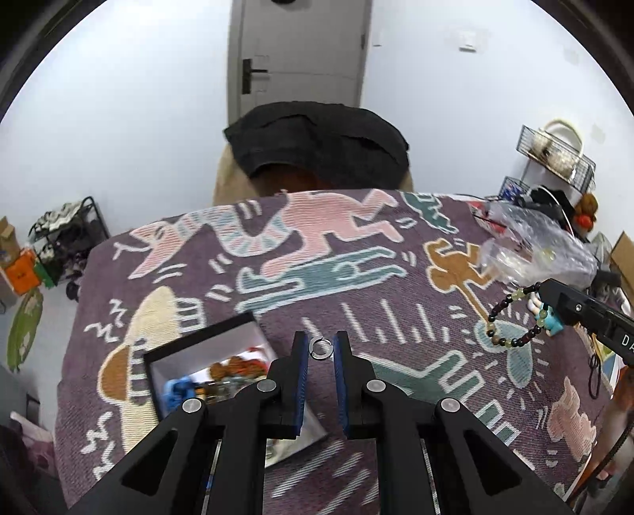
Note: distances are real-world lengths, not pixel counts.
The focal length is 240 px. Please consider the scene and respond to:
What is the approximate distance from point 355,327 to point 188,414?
211 mm

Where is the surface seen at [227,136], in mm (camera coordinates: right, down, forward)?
(-220, -334, 489)

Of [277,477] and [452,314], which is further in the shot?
[452,314]

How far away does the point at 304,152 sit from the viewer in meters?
0.52

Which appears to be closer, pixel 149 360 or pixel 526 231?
pixel 149 360

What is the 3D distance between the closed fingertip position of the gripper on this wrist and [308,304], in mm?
143

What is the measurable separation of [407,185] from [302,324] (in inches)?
20.08

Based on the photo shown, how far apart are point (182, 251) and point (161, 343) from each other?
0.15 metres

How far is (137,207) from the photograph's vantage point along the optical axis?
4.182 ft

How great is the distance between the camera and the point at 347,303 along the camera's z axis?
10.95 inches

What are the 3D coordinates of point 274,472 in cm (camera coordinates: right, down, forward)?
(-3.6, 15.7, 14.5)

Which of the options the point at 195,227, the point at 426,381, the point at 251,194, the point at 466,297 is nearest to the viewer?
the point at 426,381

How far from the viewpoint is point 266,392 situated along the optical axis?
7.6 cm

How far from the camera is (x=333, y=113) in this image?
1.762 ft

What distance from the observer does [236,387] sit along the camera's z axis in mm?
178

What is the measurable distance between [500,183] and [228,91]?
146.9 cm

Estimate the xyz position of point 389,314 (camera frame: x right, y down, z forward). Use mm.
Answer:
(80, 45, 270)

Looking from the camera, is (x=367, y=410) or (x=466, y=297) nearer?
(x=367, y=410)

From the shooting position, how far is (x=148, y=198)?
1279 mm

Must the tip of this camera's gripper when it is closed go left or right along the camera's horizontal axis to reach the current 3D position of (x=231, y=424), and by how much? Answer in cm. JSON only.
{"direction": "left", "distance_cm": 2.6}

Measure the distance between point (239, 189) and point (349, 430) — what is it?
537 mm

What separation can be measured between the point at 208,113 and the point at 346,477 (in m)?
1.62

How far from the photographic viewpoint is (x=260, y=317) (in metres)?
0.25

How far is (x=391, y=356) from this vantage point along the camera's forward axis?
23.2 centimetres

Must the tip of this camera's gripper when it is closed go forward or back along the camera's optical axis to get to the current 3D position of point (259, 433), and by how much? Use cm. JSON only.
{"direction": "back", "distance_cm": 7.1}

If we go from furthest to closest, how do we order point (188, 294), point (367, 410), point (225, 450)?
point (188, 294) → point (367, 410) → point (225, 450)

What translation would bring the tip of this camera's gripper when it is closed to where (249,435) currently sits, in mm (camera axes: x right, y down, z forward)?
(-19, 10, -74)
